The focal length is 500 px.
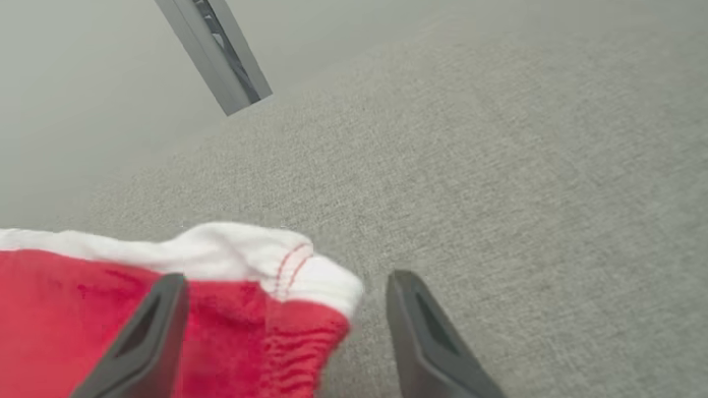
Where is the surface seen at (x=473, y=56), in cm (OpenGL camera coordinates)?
(5.5, 6.7, -25.4)

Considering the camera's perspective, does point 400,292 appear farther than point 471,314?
No

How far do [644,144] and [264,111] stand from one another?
20.0 cm

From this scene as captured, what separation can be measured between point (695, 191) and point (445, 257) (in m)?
0.067

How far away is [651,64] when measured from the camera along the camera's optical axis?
7.81 inches

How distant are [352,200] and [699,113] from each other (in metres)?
0.111

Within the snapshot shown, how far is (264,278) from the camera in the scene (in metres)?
0.097

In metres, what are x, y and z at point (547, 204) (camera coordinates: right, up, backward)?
(0.057, -0.002, -0.160)

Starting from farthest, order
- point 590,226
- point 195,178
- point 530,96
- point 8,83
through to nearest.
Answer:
point 8,83 → point 195,178 → point 530,96 → point 590,226

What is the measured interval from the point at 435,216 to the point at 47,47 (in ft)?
1.869

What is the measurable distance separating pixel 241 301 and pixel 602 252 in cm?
9.6

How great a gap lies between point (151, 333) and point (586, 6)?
24.8cm

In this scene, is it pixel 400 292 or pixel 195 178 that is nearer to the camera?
pixel 400 292

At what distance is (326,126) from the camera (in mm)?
251

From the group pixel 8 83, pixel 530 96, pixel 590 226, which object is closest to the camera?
pixel 590 226

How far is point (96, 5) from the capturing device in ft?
1.780

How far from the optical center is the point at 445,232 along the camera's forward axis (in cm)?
16.3

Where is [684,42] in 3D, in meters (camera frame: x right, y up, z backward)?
(0.118, 0.056, -0.203)

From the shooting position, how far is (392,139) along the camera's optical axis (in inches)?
8.57

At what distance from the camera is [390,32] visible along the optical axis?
0.635 metres

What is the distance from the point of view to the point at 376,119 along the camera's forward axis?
0.238 m

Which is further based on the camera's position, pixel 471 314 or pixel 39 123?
pixel 39 123

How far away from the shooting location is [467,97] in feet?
0.736
